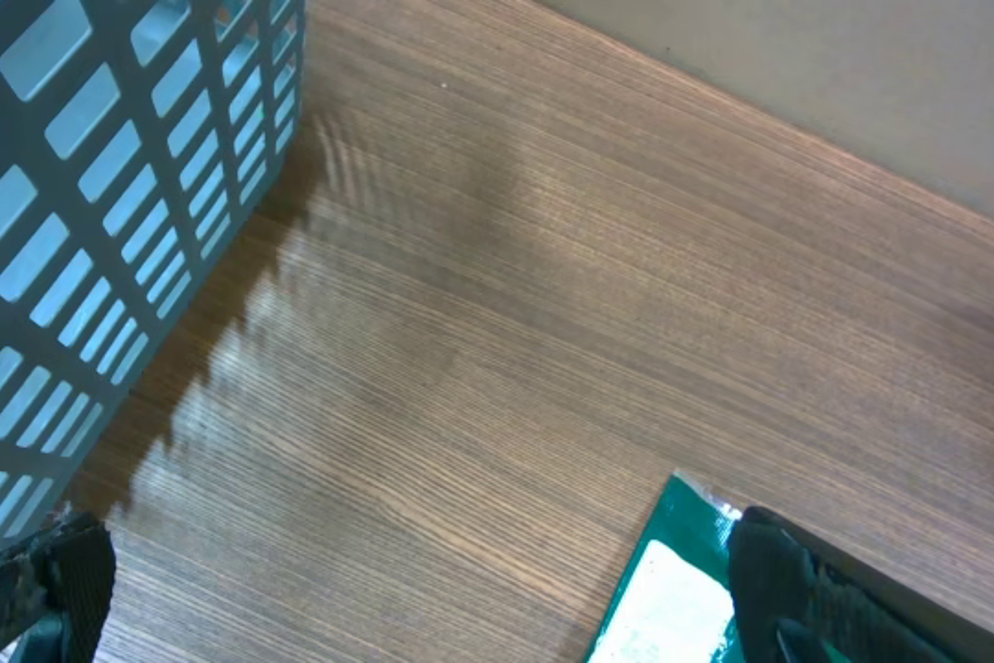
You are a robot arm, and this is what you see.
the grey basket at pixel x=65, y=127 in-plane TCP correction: left by 10 cm / up by 5 cm
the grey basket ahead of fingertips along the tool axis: 9 cm
